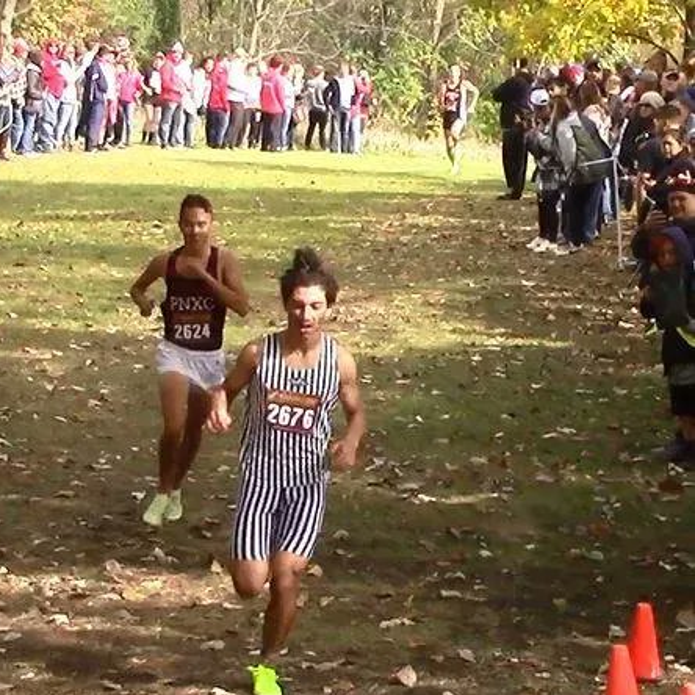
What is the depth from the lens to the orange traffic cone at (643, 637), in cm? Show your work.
Opposite edges: (637, 603), (649, 681)
Physical span parallel to the image plane ≈ 32.3 cm
Span in the image = √((649 - 637)² + (681 - 603)²) = 79 px
Focal length ≈ 2020 px
Depth = focal length × physical span / span in the image = 2020 × 32.3 / 79 = 825.9 cm
